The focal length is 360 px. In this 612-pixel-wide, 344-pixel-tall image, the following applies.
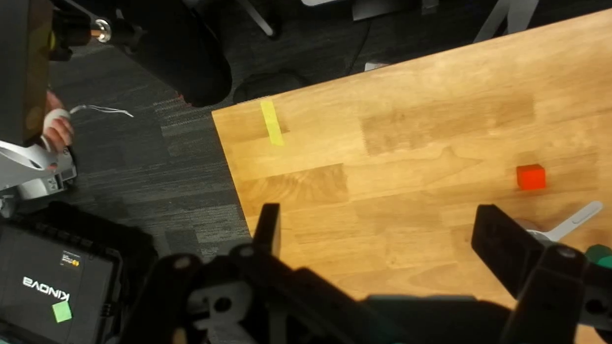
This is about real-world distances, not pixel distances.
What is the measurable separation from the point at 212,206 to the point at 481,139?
4.341 ft

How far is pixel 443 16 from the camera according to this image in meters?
1.219

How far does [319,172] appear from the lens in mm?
685

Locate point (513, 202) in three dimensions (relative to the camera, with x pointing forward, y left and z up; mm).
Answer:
(614, -354, -51)

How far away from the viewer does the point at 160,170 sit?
169.6 centimetres

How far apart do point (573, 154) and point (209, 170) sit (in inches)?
53.64

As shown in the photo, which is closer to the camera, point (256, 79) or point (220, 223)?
point (256, 79)

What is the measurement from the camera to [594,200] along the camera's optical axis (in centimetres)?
58.2

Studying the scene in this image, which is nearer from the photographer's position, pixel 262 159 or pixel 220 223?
pixel 262 159

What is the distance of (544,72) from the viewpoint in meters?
0.547

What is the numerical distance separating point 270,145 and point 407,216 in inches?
11.43

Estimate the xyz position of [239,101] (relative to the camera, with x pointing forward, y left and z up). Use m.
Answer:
(1.441, 0.266, 0.282)

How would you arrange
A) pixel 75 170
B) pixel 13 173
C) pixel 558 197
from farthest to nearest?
pixel 75 170, pixel 13 173, pixel 558 197

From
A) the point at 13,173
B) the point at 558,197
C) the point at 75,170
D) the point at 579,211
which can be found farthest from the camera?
the point at 75,170

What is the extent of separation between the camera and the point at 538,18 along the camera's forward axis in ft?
3.818

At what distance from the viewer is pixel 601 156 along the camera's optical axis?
22.09 inches

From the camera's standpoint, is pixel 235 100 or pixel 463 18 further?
pixel 235 100

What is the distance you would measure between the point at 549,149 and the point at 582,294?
58.7 cm

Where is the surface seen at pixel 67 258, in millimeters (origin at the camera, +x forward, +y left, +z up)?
(1570, 1031, -374)

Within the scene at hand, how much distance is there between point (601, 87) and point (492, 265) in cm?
55.8

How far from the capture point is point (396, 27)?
4.138 ft

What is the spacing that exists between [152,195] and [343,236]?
4.328ft

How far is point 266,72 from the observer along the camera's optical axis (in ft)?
4.642
